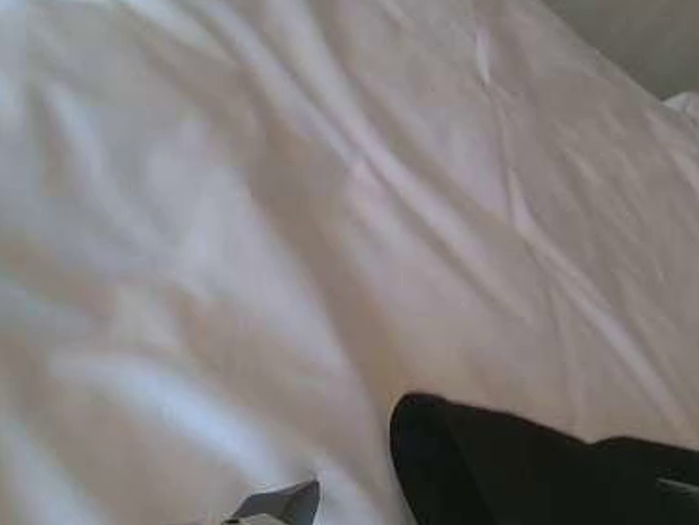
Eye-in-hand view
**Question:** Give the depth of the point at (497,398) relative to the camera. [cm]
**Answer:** 30.9 centimeters

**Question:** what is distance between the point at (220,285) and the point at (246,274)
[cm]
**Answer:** 1.2 centimeters

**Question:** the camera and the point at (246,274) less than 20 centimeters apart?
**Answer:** nope

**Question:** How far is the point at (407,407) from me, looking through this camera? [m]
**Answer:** 0.252 meters

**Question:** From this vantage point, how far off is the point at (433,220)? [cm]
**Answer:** 40.4 centimeters

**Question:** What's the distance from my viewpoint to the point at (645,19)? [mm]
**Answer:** 3394 millimeters

